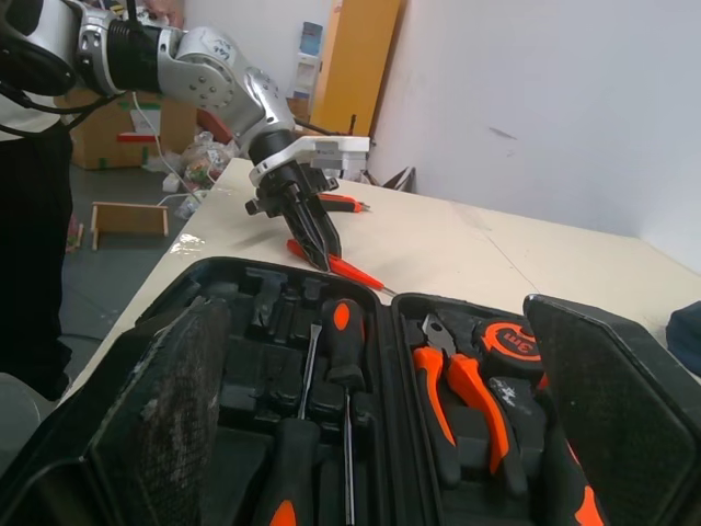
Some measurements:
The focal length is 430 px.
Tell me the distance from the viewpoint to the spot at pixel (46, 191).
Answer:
76.0 cm.
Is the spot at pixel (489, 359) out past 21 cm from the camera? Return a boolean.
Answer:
True
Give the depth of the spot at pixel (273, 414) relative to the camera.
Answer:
21.3 cm.
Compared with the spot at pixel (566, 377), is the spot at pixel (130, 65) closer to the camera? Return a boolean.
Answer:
False
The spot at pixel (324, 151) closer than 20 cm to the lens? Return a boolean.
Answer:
False
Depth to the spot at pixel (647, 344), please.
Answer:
6.6 cm.
